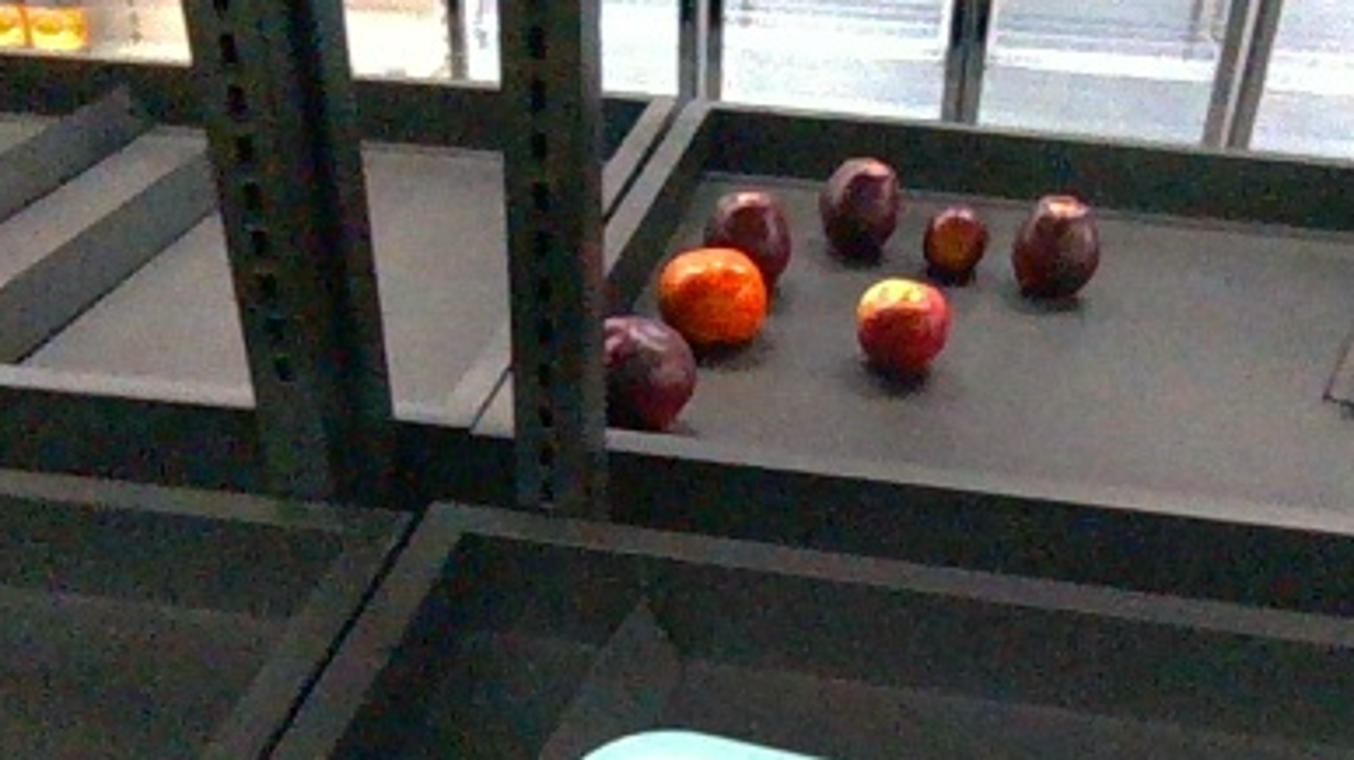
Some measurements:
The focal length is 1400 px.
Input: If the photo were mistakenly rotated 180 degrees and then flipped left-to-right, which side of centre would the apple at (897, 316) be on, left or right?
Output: right
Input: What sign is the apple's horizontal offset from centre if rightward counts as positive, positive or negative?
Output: positive
